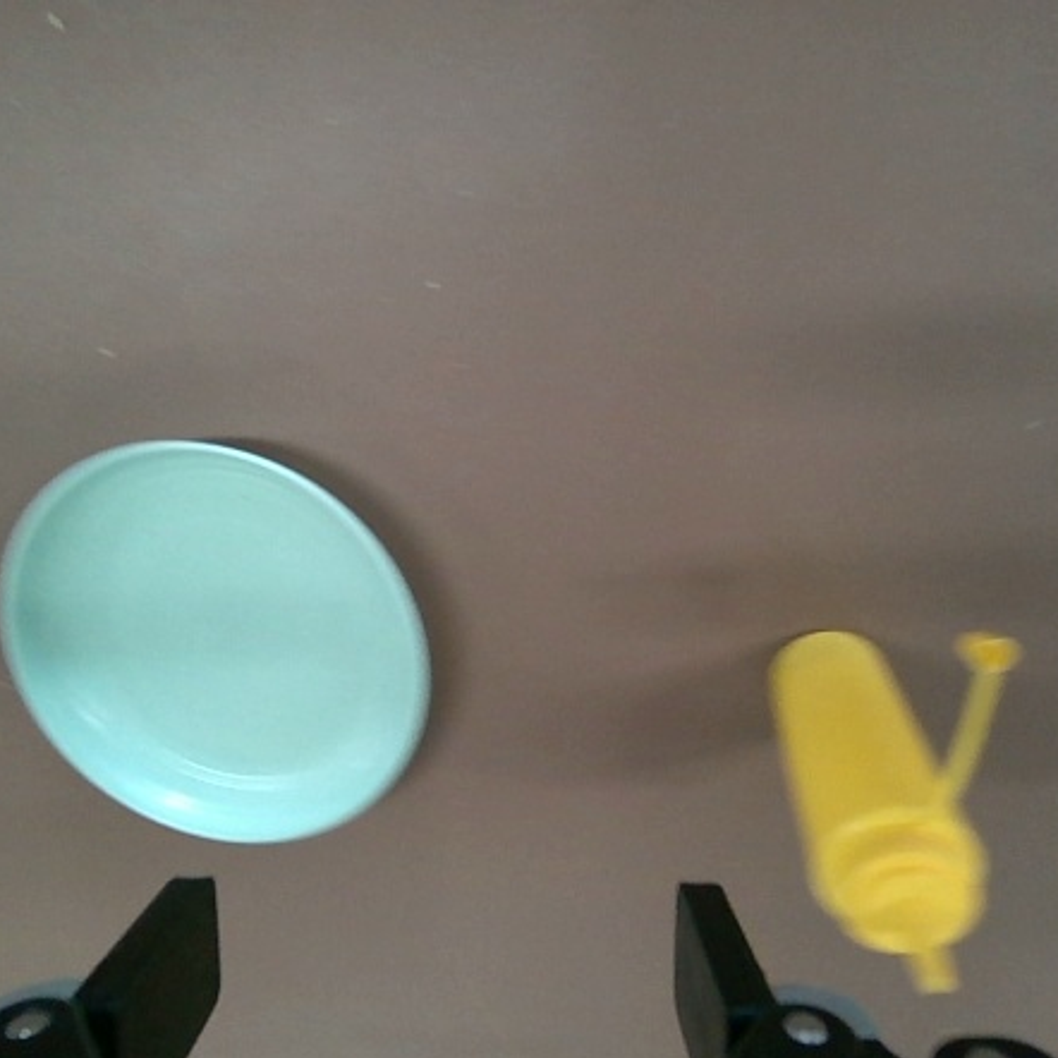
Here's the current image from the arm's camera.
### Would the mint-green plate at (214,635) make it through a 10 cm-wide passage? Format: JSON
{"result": false}

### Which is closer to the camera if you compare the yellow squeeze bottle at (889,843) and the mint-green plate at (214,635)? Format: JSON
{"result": "yellow squeeze bottle"}

